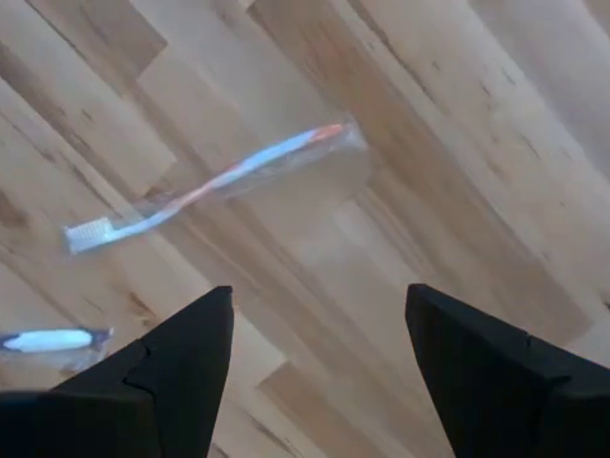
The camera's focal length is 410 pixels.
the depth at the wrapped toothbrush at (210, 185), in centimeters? The wrapped toothbrush at (210, 185) sits about 25.3 cm away.
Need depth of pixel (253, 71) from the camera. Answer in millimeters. 237 mm.
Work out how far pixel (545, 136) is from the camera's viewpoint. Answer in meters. The depth is 0.243 m.
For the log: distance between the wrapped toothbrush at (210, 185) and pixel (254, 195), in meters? I get 0.028 m.
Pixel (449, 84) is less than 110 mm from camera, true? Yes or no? no
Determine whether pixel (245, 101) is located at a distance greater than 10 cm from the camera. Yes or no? yes
